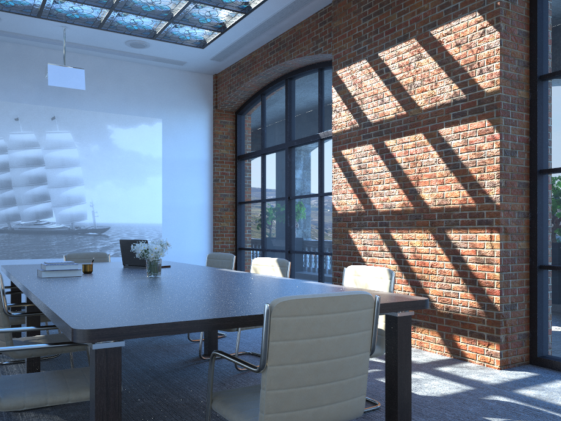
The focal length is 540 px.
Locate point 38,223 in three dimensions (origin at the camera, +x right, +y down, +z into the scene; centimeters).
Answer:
(-371, 20, 838)

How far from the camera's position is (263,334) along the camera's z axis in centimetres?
201

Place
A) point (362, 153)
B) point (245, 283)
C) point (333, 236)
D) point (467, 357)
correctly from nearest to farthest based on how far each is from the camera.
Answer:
1. point (245, 283)
2. point (467, 357)
3. point (362, 153)
4. point (333, 236)

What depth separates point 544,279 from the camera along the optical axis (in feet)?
15.3

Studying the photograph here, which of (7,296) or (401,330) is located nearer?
(401,330)

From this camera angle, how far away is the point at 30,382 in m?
2.73

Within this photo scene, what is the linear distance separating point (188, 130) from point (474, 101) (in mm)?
5909

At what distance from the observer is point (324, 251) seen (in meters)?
7.59

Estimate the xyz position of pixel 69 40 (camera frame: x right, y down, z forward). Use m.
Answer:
(-3.11, -2.51, 8.17)

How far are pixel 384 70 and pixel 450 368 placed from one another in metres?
3.16

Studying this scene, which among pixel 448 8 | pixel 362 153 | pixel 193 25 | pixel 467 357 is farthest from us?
pixel 193 25

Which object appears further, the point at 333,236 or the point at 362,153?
the point at 333,236

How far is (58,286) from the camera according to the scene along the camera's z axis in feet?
11.6

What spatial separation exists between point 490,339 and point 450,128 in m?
1.94

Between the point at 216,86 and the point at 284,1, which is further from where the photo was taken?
the point at 216,86

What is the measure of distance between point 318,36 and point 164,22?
6.99 ft

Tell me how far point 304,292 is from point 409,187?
107 inches

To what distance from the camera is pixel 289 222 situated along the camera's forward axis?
8.37 m

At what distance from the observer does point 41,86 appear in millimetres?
8492

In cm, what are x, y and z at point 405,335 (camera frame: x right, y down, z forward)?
(67, 67, 286)

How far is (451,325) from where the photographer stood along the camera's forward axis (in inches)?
195

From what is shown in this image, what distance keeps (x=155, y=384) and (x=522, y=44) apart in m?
4.18

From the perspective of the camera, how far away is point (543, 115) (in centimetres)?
473
